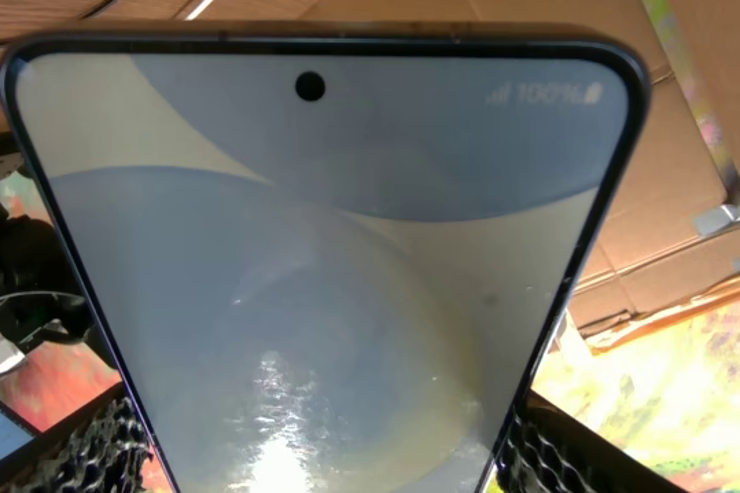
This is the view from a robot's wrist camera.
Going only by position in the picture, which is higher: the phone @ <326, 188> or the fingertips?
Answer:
the phone @ <326, 188>
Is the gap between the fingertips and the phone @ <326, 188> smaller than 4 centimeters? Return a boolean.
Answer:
false
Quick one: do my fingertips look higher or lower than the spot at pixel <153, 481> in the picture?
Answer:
higher
